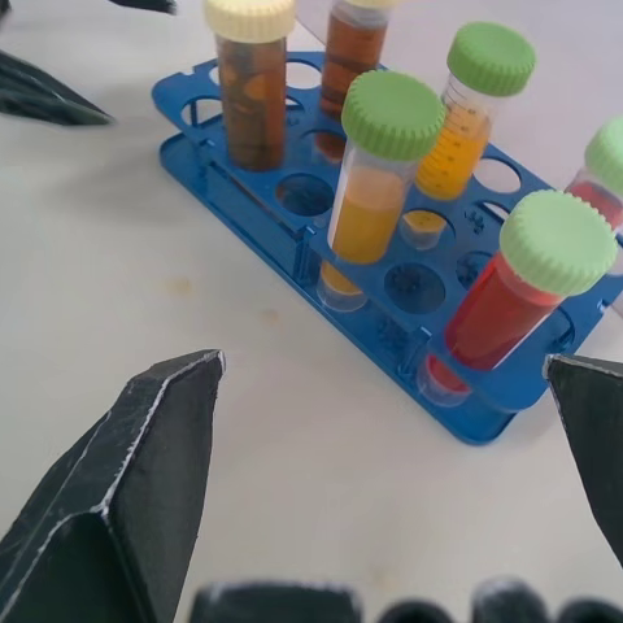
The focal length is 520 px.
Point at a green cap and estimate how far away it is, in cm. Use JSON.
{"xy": [558, 245], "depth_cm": 15.7}
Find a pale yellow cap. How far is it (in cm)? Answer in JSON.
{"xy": [236, 20], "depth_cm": 19.0}
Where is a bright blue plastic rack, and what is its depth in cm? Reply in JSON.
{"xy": [277, 210], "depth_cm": 23.8}
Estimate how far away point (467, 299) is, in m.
0.196
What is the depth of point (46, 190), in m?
0.265
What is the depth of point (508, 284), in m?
0.170
